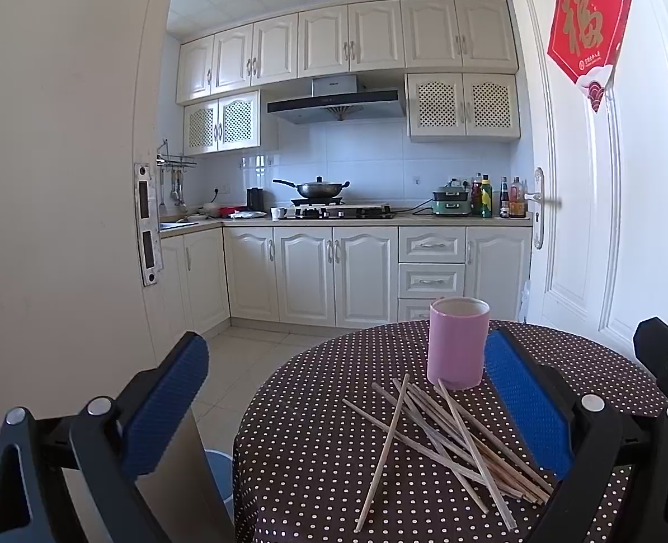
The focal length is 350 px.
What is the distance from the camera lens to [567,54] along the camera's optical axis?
59.1 cm

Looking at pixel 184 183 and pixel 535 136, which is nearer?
pixel 535 136

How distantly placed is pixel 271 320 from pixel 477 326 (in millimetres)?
2085

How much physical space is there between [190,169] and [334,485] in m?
2.868

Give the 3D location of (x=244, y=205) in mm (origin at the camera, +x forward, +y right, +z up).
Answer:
(2758, -742, 531)

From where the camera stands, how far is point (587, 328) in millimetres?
652

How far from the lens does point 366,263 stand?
208.6 cm

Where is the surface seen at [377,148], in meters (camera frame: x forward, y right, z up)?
(2.393, 0.313, 0.892)

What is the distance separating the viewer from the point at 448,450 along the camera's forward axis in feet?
1.010

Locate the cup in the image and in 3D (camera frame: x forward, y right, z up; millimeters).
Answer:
[457,343], at (405, 152, -91)

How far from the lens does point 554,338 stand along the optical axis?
51.4cm

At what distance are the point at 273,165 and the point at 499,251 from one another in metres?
1.809

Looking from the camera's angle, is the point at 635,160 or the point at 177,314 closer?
the point at 635,160

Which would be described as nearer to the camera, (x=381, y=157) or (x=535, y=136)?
(x=535, y=136)

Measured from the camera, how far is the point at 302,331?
231.8 centimetres

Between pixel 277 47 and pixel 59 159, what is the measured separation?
2371mm

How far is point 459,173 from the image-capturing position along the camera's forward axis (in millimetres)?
2277

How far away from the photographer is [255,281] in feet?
7.651
